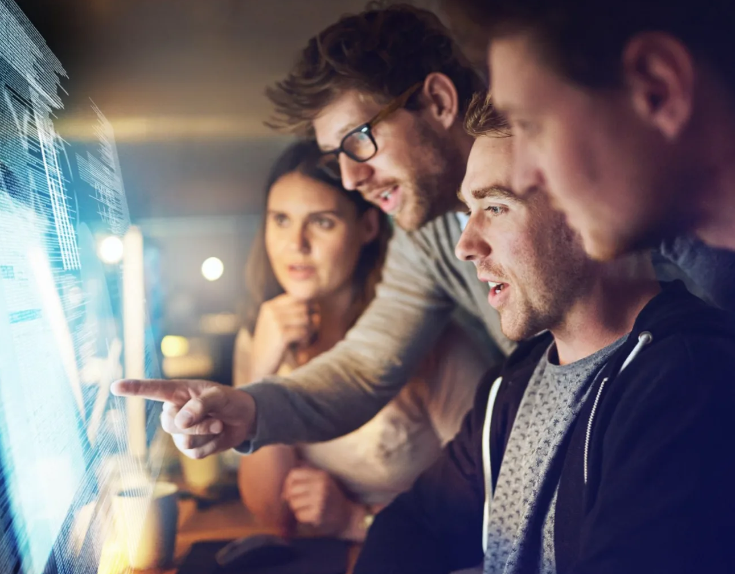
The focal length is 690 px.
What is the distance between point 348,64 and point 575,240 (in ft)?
1.55

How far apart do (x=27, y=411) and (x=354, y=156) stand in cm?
64

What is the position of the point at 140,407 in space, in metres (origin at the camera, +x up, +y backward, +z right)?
(-0.20, -1.12, -0.37)

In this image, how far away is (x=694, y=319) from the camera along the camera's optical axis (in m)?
0.99

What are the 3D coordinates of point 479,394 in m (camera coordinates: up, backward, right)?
(-0.19, -1.20, 0.20)

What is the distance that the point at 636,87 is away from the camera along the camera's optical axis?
40.5 inches

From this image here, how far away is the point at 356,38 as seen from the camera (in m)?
1.16

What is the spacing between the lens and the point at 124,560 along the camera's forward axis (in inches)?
43.0

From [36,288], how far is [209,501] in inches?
19.2

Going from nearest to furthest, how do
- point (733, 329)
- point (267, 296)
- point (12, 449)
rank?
point (12, 449)
point (733, 329)
point (267, 296)

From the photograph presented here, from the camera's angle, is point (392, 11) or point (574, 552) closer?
point (574, 552)

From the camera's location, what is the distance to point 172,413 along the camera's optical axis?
1122mm

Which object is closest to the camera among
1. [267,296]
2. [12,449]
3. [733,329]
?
[12,449]

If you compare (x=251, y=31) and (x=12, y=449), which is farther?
(x=251, y=31)

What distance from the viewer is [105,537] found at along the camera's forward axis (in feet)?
3.42

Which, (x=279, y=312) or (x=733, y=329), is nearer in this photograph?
(x=733, y=329)

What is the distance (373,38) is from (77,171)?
0.52 m

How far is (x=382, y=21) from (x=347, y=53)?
0.26ft

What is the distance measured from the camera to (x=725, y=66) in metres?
1.05

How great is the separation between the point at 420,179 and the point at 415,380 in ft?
1.19

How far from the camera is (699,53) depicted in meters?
1.04

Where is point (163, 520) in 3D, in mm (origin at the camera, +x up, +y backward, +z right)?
(-394, -1158, -344)

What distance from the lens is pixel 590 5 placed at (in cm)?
104
